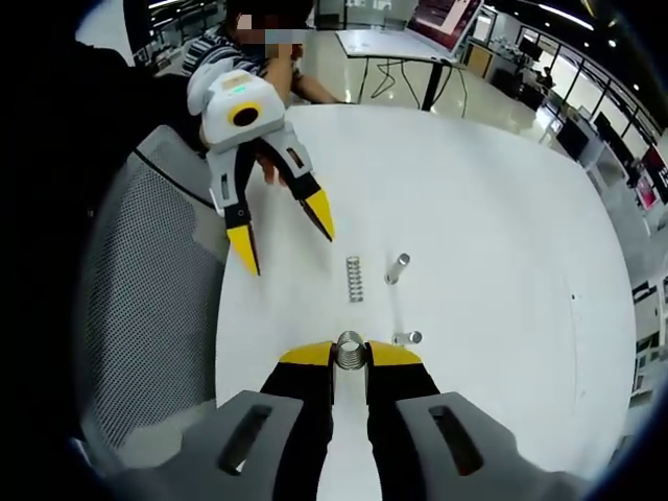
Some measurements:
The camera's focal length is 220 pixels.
depth excess of the point at (423, 261) over the point at (340, 413): 8.3cm
depth excess of the point at (428, 114) over the point at (480, 186): 10.6cm
depth excess of the point at (442, 124) over the point at (469, 329): 19.7cm
sensor-to-point at (177, 232) distance: 21.6cm
the point at (177, 232) to the point at (480, 186) dist: 47.6cm
the point at (340, 413) ↔ the point at (428, 114) distance: 60.1cm
